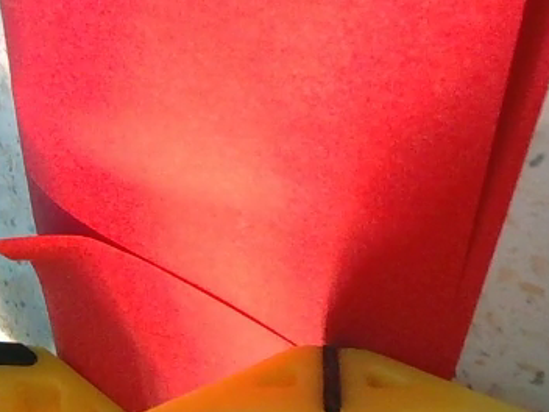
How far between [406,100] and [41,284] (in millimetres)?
118

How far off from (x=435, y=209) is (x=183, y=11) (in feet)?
0.148

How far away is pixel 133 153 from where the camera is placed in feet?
0.356

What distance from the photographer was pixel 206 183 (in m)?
0.098

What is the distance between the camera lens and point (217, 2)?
81mm

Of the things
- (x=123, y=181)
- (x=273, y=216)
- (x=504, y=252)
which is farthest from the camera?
(x=123, y=181)

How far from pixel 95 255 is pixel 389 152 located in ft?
0.262

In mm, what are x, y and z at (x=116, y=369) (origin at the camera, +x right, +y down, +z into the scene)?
(-36, 37, 147)

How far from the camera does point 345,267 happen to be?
0.279ft

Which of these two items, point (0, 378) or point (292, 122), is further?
point (0, 378)

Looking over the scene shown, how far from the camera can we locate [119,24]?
9.7 cm

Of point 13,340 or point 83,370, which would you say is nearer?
point 83,370

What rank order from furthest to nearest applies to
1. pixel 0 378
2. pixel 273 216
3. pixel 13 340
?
pixel 13 340, pixel 0 378, pixel 273 216

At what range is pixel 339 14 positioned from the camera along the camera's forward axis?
6.9 centimetres

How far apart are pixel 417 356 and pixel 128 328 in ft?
0.239

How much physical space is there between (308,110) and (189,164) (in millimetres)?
28

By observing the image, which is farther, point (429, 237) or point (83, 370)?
point (83, 370)

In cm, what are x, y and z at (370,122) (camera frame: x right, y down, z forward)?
(1.2, -1.0, 7.2)

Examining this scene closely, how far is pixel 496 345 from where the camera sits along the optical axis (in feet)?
0.243

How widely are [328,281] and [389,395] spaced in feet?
0.065

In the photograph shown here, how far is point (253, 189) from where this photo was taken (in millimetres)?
91

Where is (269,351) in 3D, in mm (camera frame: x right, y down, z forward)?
(-1, 24, 106)

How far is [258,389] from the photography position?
77 mm
